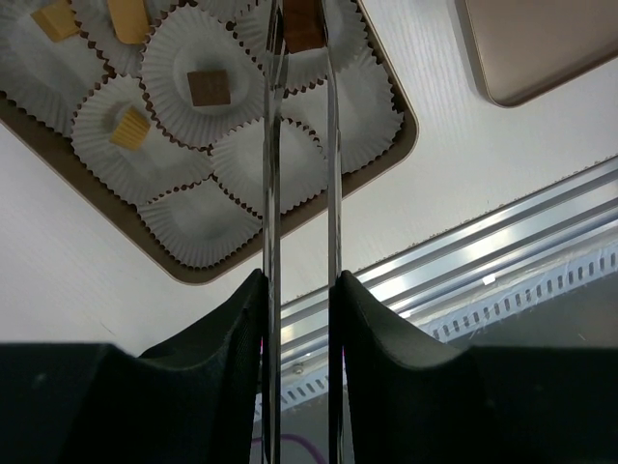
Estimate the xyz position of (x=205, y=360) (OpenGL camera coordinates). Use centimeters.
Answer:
(-1.8, -2.2, -6.5)

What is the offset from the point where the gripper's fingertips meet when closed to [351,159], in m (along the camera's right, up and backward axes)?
(0.032, 0.068, -0.105)

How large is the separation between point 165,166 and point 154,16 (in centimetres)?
9.2

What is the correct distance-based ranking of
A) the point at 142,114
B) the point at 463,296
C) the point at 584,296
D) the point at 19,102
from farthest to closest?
the point at 584,296 → the point at 463,296 → the point at 142,114 → the point at 19,102

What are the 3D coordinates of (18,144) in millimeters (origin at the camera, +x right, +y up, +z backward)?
(-193, 59, -248)

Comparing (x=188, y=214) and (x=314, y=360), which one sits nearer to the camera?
(x=188, y=214)

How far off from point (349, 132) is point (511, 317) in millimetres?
276

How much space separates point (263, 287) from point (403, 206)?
210 millimetres

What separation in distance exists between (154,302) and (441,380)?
32.1 cm

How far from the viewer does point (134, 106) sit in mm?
235

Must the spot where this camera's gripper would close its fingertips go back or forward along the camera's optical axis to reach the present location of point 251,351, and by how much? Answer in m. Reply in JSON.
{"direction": "back", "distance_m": 0.053}

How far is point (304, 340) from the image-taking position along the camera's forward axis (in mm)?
371

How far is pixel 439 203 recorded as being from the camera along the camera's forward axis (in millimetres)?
313

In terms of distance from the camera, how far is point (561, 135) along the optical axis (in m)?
0.297

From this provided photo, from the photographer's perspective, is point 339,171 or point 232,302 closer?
point 232,302

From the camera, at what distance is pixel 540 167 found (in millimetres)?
309

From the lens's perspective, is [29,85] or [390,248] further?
[390,248]

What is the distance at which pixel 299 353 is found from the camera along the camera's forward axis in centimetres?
37.7

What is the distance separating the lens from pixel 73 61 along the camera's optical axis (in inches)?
8.86

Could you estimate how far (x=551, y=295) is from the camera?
0.384 metres

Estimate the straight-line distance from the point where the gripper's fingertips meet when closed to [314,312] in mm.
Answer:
213

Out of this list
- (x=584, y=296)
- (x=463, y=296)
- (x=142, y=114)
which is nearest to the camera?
(x=142, y=114)

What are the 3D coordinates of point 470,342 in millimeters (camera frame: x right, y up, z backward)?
(172, -116, -403)

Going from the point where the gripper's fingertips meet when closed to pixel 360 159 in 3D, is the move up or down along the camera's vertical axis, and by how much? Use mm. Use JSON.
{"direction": "up", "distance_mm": 68}

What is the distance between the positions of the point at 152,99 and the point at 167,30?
3.8 cm

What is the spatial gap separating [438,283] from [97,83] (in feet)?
1.021

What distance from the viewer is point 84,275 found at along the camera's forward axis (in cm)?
30.3
